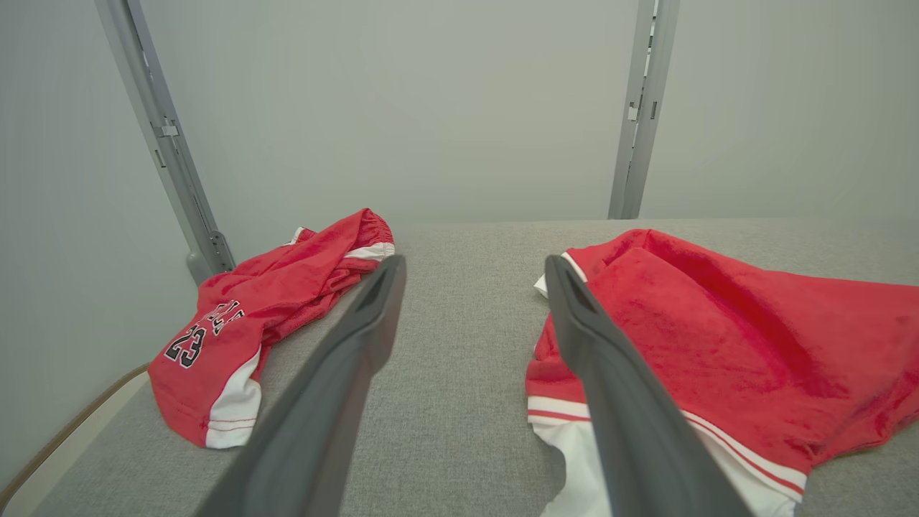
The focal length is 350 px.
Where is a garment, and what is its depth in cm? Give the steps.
Pixel: (282, 289)
Opposite edges: (172, 429), (332, 224)
Size in the image = √((332 - 172)² + (429 - 224)²) = 260 px
True size ≈ 22.6 cm
Depth = focal length × true size / size in the image = 350 × 22.6 / 260 = 30.4 cm
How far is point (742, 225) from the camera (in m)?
0.481
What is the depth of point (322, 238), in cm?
38.6
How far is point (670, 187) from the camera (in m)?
0.786
